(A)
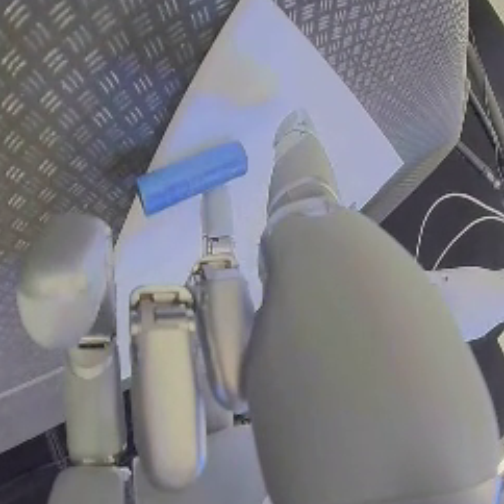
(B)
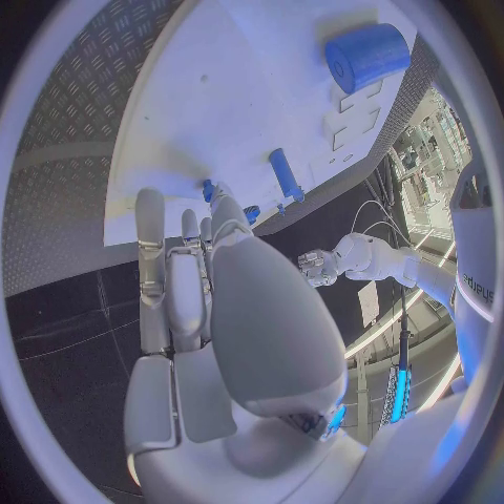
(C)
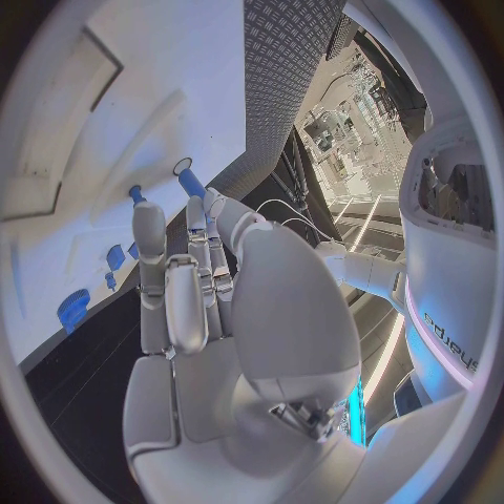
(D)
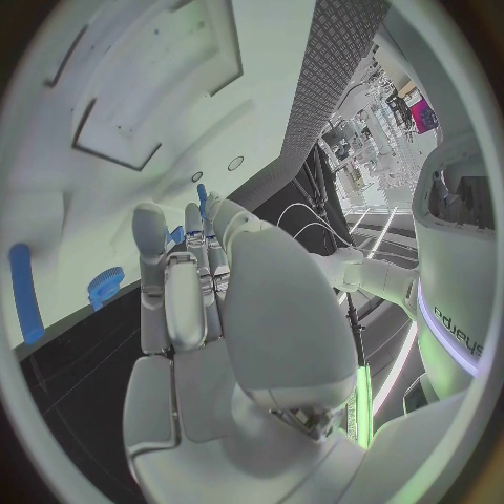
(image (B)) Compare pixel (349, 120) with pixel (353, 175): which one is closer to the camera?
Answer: pixel (349, 120)
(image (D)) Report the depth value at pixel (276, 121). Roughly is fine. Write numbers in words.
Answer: thirteen centimetres
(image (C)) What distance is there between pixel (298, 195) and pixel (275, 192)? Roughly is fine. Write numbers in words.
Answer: eleven centimetres
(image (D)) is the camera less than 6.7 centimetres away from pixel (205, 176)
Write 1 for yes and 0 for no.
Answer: 0
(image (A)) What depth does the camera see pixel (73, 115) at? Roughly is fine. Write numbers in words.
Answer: nine centimetres
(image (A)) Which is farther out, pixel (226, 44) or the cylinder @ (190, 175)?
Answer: the cylinder @ (190, 175)
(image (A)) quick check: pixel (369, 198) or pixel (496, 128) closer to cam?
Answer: pixel (369, 198)
